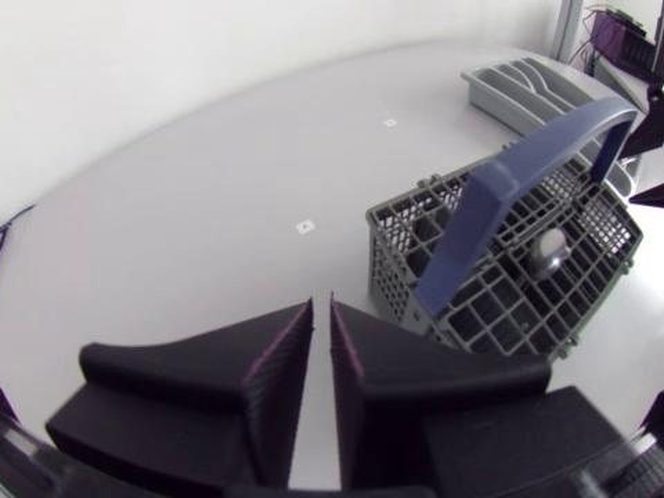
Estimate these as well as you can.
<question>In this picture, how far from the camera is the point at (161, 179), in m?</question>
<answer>0.422</answer>
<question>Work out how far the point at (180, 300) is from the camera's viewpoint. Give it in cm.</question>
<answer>30.9</answer>
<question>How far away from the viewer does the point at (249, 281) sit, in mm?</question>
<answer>318</answer>
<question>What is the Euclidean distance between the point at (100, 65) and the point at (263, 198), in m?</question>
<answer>0.401</answer>
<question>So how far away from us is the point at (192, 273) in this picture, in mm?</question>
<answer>327</answer>
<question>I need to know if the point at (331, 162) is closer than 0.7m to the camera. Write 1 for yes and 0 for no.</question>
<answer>1</answer>
